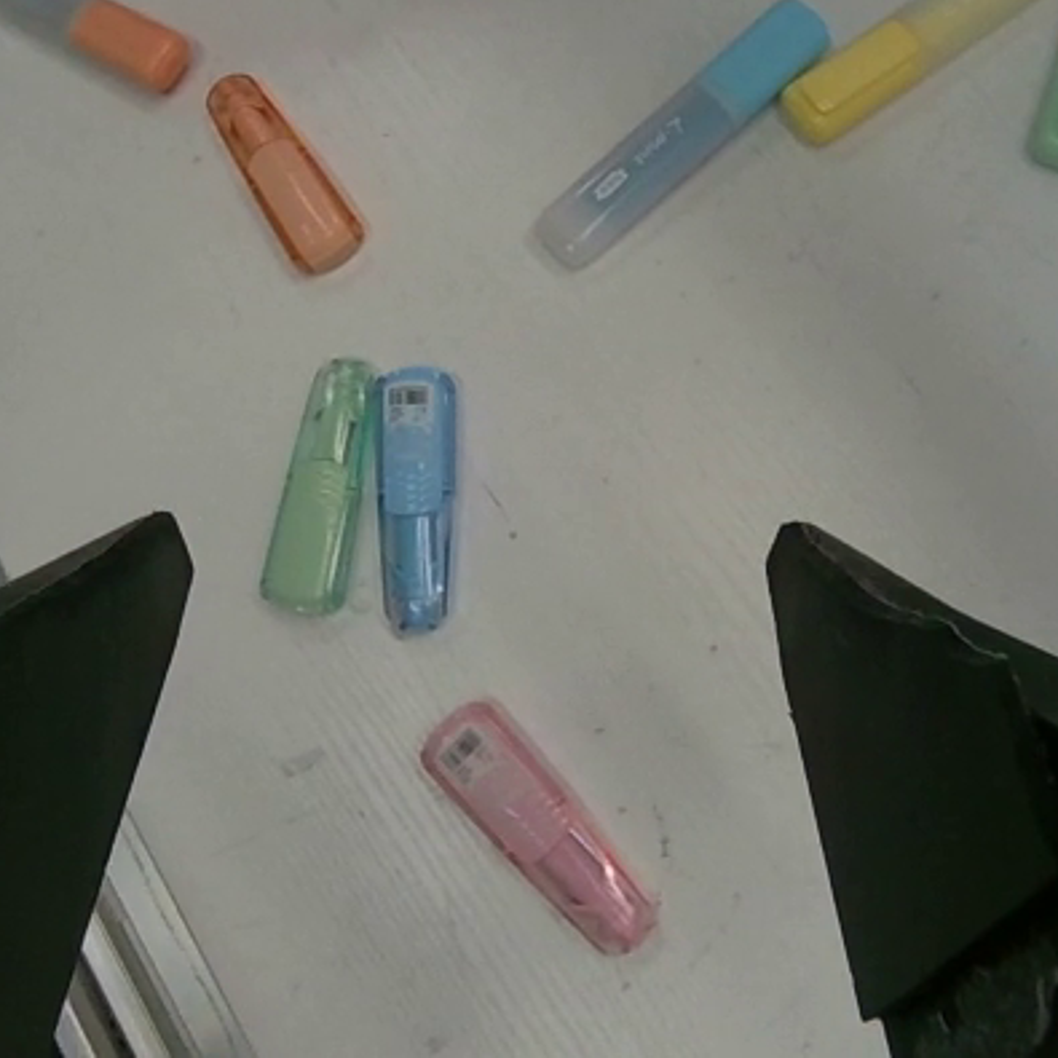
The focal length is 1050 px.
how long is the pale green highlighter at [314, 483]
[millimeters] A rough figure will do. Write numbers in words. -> eighty-five millimetres
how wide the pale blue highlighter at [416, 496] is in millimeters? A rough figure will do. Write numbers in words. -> twenty-four millimetres
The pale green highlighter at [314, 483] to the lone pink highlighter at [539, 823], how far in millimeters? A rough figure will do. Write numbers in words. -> one hundred twenty-seven millimetres
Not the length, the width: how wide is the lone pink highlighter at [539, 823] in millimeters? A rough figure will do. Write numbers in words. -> twenty-seven millimetres
